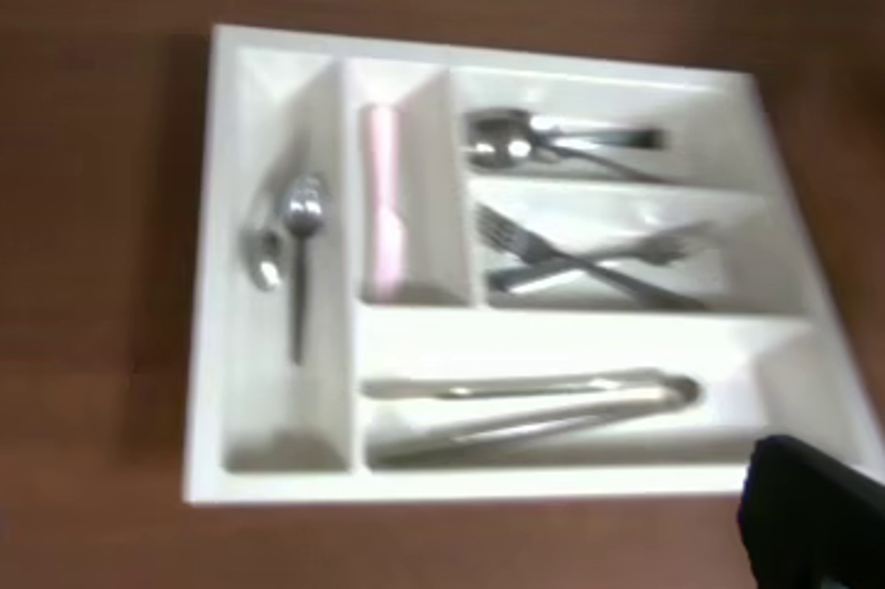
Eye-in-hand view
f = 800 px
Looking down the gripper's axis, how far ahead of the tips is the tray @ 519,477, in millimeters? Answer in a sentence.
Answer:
The approach depth from the fingertips to the tray @ 519,477 is about 268 mm.
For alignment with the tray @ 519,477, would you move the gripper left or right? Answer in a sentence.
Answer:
To reach the tray @ 519,477, the hand has to go right.
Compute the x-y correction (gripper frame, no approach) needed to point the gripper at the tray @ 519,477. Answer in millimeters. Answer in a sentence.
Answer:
To line the gripper up with the tray @ 519,477 in its own frame, it should move 83 mm to the right and 270 mm down.
